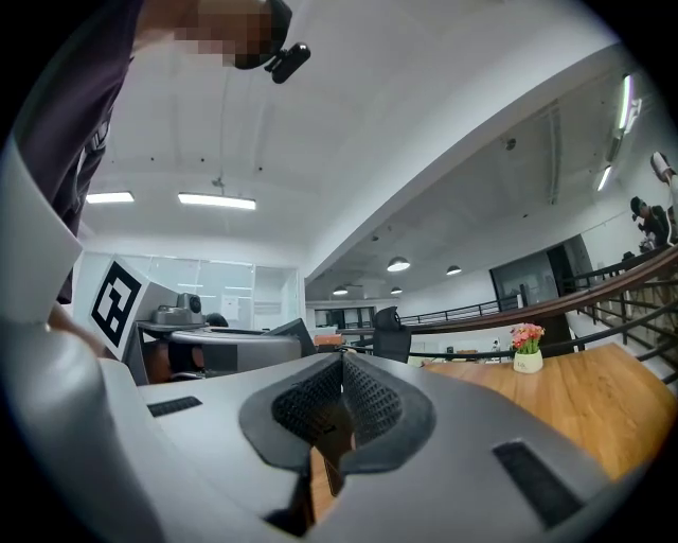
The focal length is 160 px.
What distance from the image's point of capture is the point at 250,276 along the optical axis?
10.497 feet

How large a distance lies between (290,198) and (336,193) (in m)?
1.241

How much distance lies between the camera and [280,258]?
3.655m

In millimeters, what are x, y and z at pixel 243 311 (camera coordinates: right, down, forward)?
(-1973, 794, 2909)

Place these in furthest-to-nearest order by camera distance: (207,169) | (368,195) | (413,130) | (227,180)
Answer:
1. (227,180)
2. (207,169)
3. (368,195)
4. (413,130)

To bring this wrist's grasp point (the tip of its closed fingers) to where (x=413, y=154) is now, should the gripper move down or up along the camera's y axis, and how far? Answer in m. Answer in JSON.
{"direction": "up", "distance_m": 1.186}

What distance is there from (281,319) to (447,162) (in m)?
4.314

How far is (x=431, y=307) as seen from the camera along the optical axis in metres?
6.239

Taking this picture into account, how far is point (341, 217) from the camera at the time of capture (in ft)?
8.032

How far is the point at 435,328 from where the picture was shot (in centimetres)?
96.9

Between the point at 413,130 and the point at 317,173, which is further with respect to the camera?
the point at 317,173

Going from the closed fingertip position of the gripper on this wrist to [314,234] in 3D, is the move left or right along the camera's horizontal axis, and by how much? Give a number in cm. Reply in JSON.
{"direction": "left", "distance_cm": 59.9}

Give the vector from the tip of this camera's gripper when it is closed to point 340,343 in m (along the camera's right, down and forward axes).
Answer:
(0.007, 0.615, 1.328)

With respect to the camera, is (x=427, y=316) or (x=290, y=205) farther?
(x=427, y=316)

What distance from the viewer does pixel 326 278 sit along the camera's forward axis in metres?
6.013

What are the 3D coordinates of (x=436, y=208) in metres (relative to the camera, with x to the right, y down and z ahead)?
(2.524, -1.668, 3.673)

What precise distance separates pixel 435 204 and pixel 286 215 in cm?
378.7

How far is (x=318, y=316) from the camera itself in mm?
5808

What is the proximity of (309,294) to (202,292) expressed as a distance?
135.73 inches

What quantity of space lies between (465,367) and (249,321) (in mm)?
3406

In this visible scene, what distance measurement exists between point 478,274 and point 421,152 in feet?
18.611

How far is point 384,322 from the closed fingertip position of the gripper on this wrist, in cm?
117.2

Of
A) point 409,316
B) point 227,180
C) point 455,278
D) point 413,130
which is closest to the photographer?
point 413,130

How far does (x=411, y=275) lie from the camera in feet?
22.777

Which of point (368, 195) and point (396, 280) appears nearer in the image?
point (368, 195)

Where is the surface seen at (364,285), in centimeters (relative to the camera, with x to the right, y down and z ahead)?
(95.8, 54.3, 623.5)

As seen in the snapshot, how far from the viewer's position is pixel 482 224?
13.741 ft
